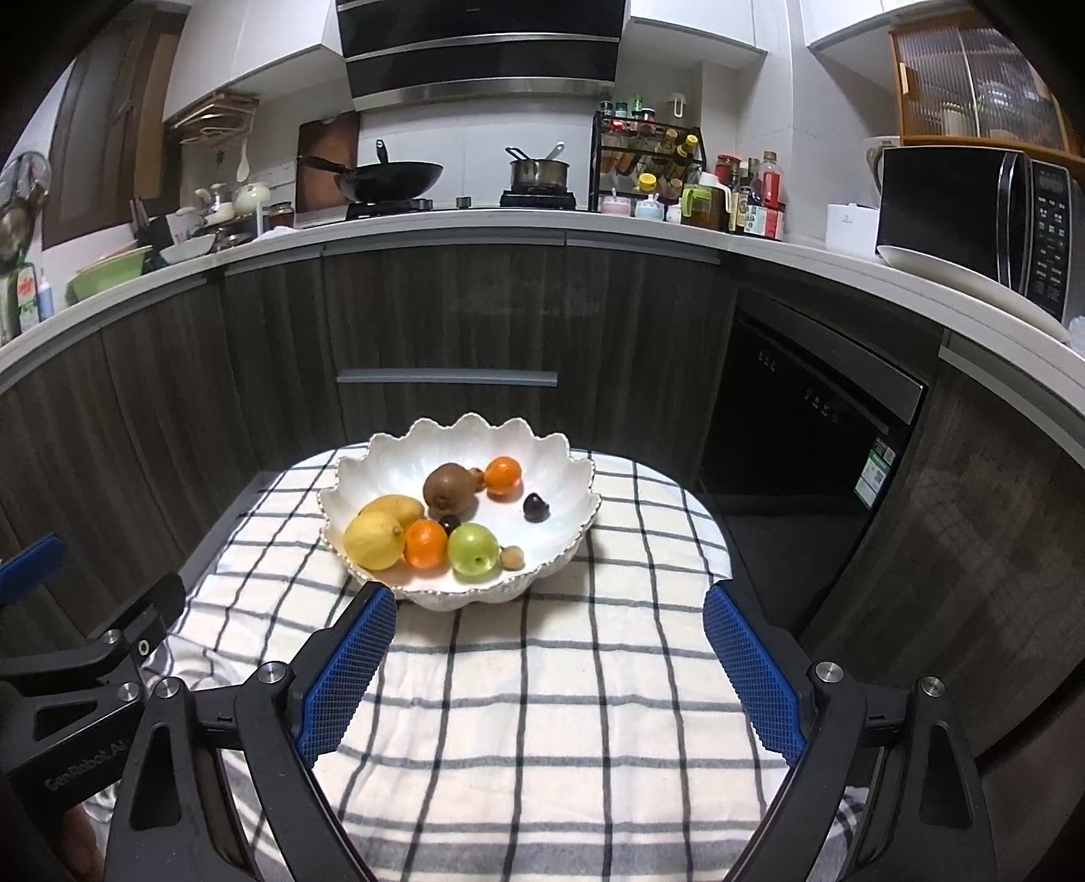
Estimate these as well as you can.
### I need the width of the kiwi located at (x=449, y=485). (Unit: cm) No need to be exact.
6 cm.

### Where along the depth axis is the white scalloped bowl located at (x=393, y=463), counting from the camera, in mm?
484 mm.

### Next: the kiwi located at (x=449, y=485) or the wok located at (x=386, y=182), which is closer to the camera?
The kiwi.

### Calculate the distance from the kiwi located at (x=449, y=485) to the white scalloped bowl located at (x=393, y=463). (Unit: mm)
102 mm.

